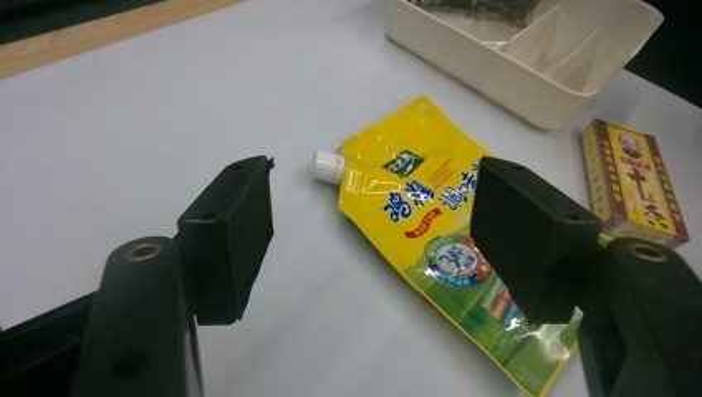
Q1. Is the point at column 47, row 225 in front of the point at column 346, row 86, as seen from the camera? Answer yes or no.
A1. yes

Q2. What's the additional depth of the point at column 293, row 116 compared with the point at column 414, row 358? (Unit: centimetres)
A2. 9.9

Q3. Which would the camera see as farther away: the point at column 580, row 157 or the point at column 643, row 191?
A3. point at column 580, row 157

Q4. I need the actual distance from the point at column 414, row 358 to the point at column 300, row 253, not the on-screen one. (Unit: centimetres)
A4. 9.2

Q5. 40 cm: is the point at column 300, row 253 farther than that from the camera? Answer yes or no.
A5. no

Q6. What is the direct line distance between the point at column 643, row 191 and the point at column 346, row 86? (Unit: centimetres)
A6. 26.7

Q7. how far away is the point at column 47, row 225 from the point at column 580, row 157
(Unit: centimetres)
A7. 42.3

